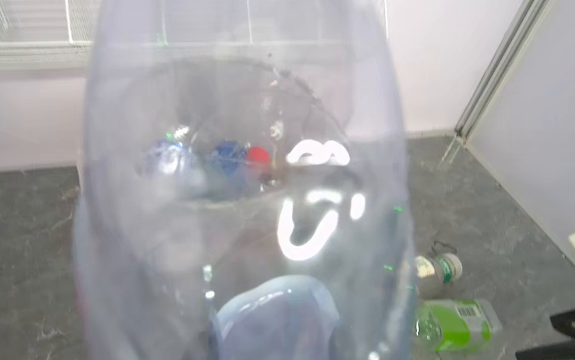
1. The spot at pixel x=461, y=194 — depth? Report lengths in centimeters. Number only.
79.6
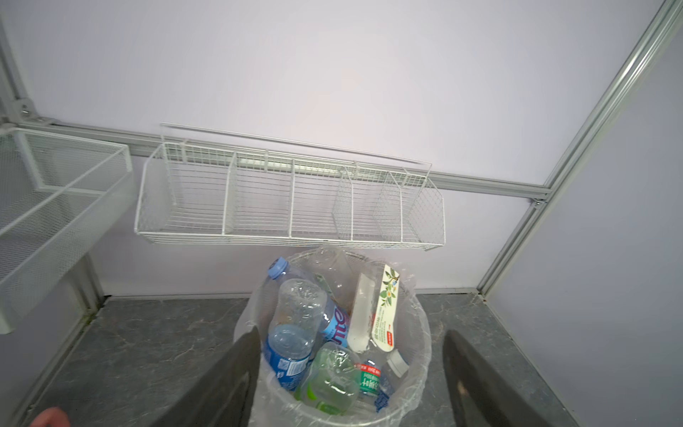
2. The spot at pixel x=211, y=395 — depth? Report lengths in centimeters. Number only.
6.4
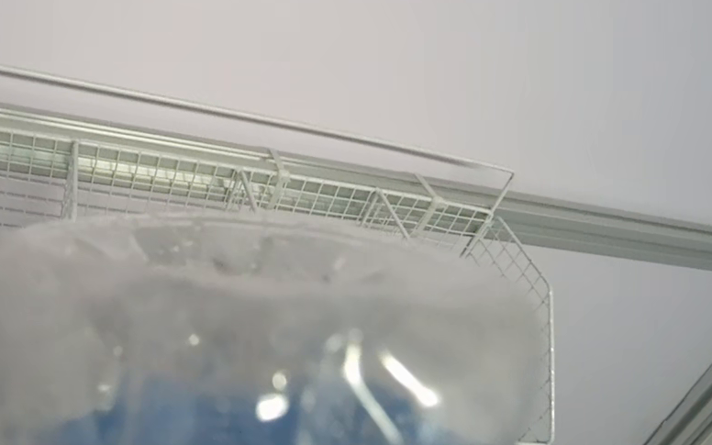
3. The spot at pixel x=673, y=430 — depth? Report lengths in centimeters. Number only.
84.6
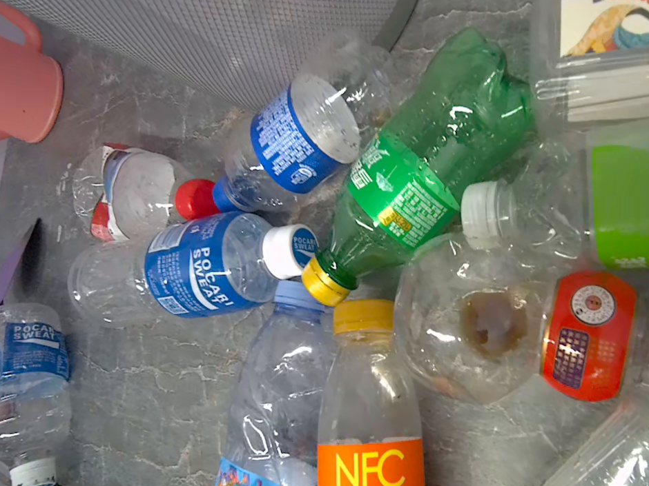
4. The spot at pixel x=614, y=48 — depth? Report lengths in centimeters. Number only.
17.3
